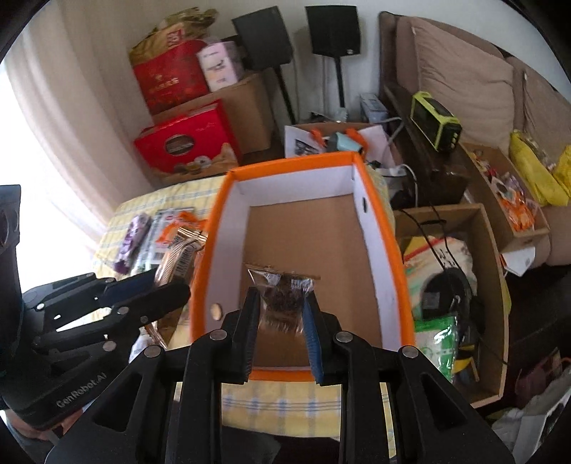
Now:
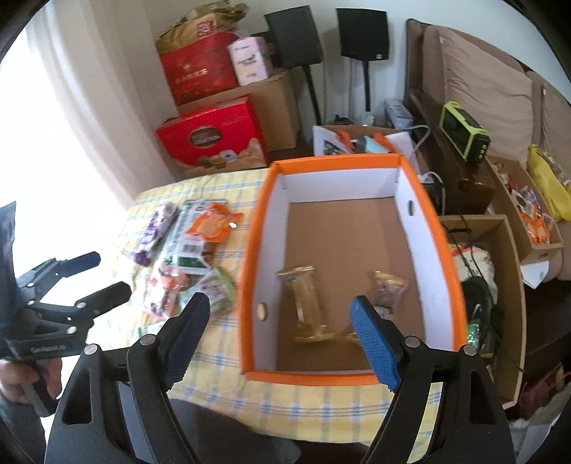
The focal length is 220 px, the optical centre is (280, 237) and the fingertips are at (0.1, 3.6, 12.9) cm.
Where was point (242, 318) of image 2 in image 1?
[193, 318]
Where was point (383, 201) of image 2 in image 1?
[342, 198]
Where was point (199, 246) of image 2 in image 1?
[167, 253]
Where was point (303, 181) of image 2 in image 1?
[260, 185]
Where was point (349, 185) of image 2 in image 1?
[306, 185]
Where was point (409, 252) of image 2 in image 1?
[365, 249]
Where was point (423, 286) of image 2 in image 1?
[377, 283]
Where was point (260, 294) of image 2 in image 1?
[214, 295]
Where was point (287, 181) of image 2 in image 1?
[244, 186]
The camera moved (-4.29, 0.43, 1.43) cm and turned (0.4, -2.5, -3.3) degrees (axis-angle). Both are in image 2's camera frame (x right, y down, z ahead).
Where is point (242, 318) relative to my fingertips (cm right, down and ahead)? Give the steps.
Match in image 1: (193, 318)
Lens distortion: too large to triangulate
Depth by eye ≈ 16.6 cm
Right of the camera ≈ -3.1 cm
Down from the camera ≈ 6.6 cm
Offset = (right, down, depth) - fingertips = (-3.1, 6.6, 16.6) - (0.1, 3.6, 12.9) = (-3.2, 3.0, 3.7) cm
Between the fingers? no
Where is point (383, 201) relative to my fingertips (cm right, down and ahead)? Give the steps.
Match in image 1: (342, 198)
Lens distortion: too large to triangulate
Depth by eye ≈ 29.2 cm
Right of the camera ≈ 15.0 cm
Down from the camera ≈ -5.2 cm
Offset = (right, down, depth) - fingertips = (15.0, -5.2, 29.2) - (0.1, 3.6, 12.9) = (14.9, -8.8, 16.3) cm
Between the fingers? no
